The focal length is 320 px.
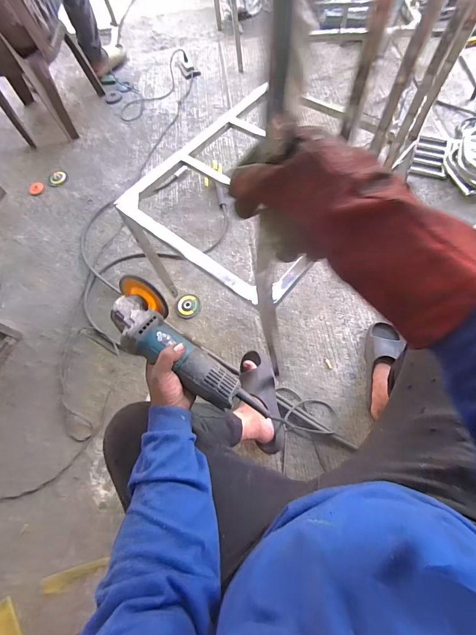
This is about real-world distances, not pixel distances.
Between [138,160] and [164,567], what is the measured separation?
1.59 metres

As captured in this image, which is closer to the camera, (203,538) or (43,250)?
(203,538)

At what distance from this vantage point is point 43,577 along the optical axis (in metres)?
0.94

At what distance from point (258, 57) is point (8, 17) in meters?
1.23

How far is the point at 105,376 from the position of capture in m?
1.13

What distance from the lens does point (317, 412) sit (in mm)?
1007

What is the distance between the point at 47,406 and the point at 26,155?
129.0 centimetres

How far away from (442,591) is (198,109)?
1.90 m

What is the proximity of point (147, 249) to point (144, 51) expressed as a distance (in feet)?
5.71

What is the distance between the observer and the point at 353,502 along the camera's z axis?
379 mm

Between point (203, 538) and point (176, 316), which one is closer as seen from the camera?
point (203, 538)

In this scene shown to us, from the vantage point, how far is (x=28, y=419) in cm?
112.2

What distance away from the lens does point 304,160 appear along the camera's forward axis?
0.840ft

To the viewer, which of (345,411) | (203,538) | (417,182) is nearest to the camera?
(203,538)

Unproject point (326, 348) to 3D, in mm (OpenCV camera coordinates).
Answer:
(304, 96, 1073)

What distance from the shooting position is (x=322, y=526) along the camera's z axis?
360 mm

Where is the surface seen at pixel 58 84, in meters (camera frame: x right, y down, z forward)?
(-1.042, -1.374, 1.797)

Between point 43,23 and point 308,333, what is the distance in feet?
5.50

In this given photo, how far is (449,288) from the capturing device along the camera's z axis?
9.10 inches

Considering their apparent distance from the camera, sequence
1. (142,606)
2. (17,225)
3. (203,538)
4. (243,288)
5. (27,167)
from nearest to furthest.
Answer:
(142,606)
(203,538)
(243,288)
(17,225)
(27,167)

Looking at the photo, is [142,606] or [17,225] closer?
[142,606]

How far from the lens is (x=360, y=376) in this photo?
102.0cm

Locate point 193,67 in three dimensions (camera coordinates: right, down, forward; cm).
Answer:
(-25.1, -143.3, 170.6)
